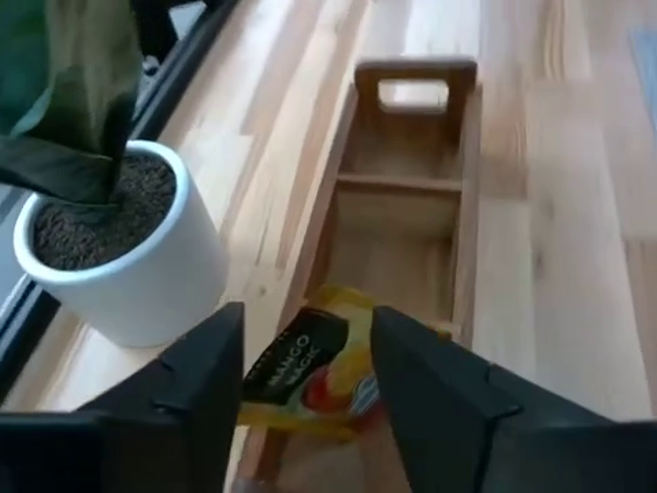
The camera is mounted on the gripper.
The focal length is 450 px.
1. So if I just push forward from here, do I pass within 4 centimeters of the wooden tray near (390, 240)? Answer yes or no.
No
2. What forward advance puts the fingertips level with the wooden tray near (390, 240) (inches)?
6 inches or so.
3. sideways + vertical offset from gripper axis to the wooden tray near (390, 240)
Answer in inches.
You'd move 2 inches to the right and 1 inch down.
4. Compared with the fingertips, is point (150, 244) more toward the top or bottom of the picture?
Point (150, 244) is nearer the top of the picture than the fingertips.
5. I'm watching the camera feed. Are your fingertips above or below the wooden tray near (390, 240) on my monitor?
In the photo, the fingertips are below the wooden tray near (390, 240).
